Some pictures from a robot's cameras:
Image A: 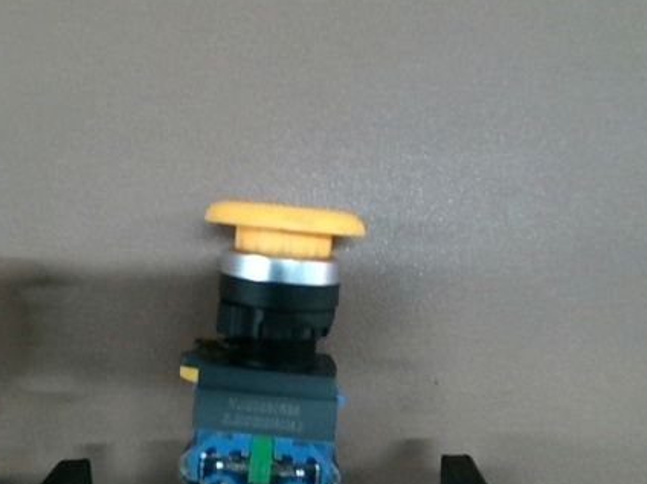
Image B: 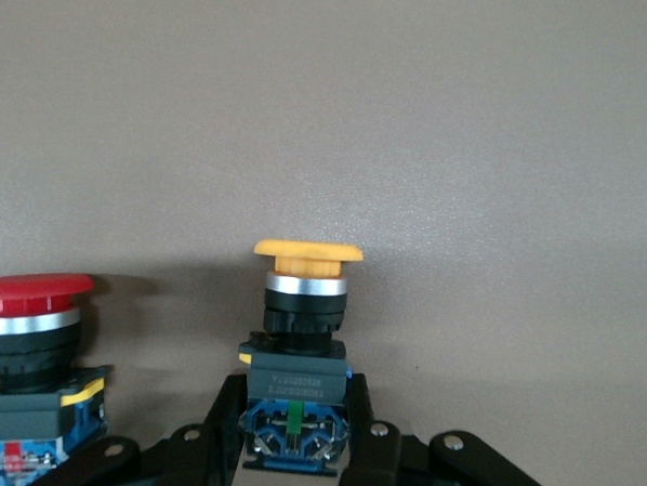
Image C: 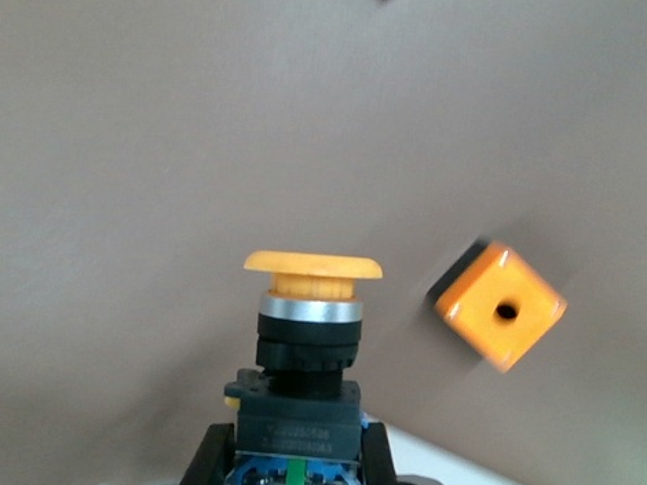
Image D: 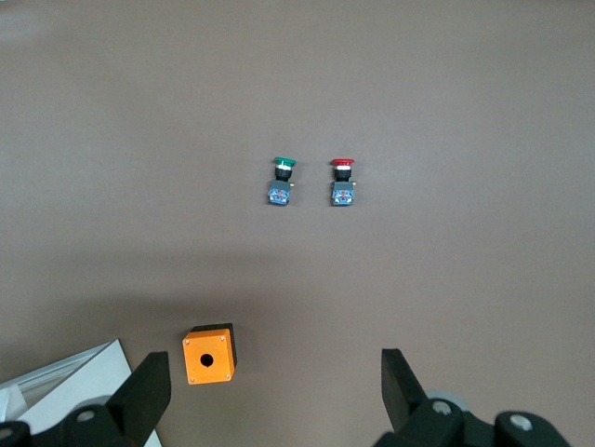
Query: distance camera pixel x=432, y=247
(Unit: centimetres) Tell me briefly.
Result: I'd estimate 63.8 cm.
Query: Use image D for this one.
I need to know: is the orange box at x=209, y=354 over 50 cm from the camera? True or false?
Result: true
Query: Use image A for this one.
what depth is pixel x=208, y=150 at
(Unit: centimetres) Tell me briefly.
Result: The depth is 16.4 cm.
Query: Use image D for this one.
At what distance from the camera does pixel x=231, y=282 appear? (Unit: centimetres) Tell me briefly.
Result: Pixel x=231, y=282 sits about 64.7 cm away.
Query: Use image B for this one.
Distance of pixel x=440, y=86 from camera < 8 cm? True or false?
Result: false
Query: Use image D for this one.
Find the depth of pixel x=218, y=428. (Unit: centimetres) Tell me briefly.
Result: That's 67.0 cm.
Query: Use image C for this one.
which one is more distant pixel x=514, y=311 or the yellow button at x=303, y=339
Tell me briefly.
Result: Pixel x=514, y=311, I'd say.
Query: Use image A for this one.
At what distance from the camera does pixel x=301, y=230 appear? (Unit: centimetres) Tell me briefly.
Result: 14.7 cm or so.
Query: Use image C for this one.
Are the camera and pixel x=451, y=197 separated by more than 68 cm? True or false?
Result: false
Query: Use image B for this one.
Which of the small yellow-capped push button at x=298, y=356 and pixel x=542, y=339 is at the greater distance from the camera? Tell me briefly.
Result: That would be pixel x=542, y=339.
